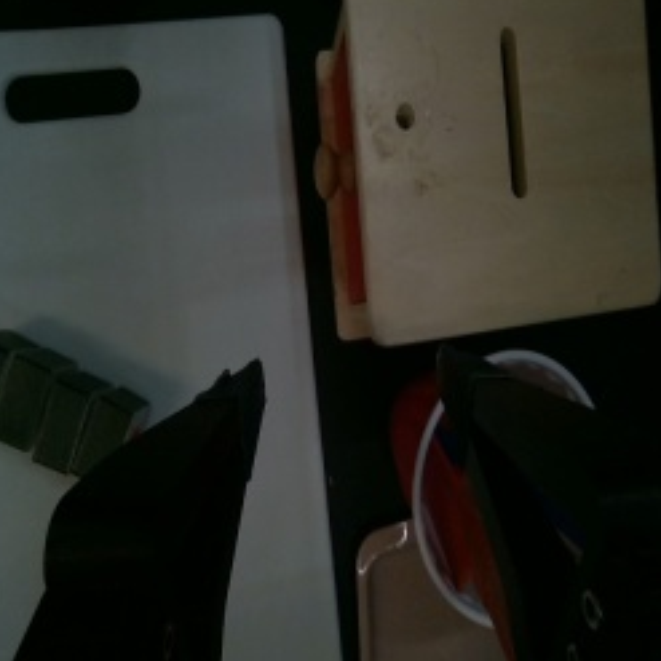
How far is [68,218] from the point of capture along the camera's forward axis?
0.830 feet

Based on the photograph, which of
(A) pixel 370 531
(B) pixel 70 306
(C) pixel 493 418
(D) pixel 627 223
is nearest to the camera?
(C) pixel 493 418

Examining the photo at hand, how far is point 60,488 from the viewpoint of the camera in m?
0.255

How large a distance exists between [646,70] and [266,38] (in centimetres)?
21.5

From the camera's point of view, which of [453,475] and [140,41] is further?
[140,41]

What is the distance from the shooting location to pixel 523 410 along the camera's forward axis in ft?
0.318

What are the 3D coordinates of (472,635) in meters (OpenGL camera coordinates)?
(0.100, -0.161, -0.292)

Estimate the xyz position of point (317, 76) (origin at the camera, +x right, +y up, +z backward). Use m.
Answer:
(-0.009, 0.124, -0.271)

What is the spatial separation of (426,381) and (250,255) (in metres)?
0.128

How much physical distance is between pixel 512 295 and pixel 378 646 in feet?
0.657

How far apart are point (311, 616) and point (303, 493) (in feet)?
0.204

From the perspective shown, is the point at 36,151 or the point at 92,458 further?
the point at 36,151

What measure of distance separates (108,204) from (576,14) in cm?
27.0

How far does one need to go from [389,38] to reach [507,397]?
0.468 feet

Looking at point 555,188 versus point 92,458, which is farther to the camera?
point 92,458

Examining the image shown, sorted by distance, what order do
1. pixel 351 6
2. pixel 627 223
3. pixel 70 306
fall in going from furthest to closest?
pixel 70 306, pixel 627 223, pixel 351 6

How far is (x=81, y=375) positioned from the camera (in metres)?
0.235

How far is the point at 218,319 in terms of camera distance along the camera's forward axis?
26.6 cm

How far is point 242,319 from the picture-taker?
268 millimetres

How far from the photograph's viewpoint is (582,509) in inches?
2.95

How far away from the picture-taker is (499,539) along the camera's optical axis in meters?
0.108

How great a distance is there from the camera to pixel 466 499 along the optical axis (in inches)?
7.14

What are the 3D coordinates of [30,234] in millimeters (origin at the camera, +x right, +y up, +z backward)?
(-181, 44, -250)
